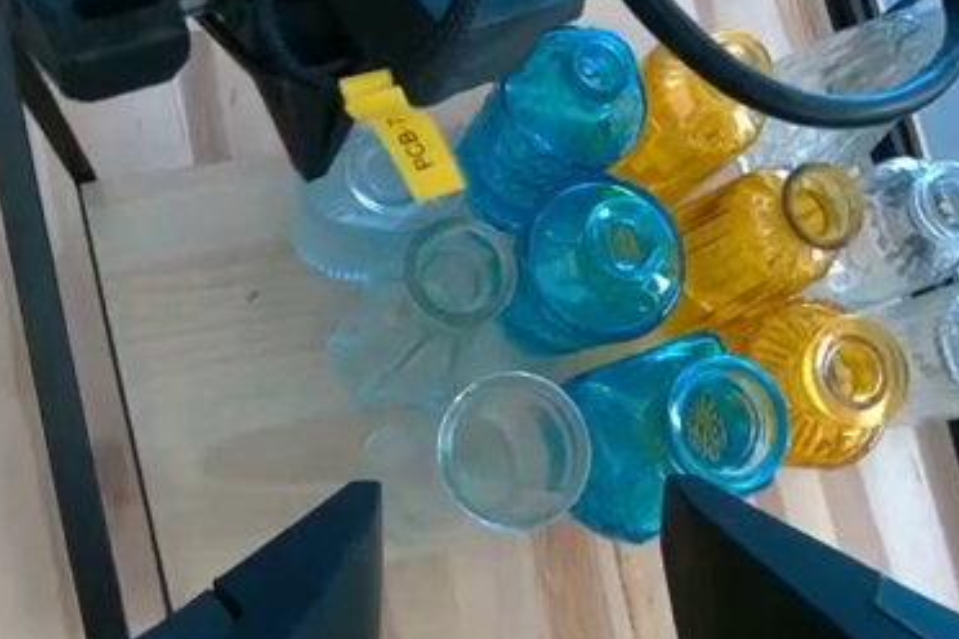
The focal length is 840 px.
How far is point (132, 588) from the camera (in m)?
0.38
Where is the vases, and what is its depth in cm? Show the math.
Pixel: (640, 295)
Endpoints: (580, 348), (616, 185)
Apparent span = sqrt((616 - 580)^2 + (348 - 185)^2) = 167 px
True span ≈ 6.5 cm
Distance = focal length * true span / apparent span = 840 * 6.5 / 167 = 32.7 cm
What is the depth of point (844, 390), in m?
0.33
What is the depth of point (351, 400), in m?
0.38
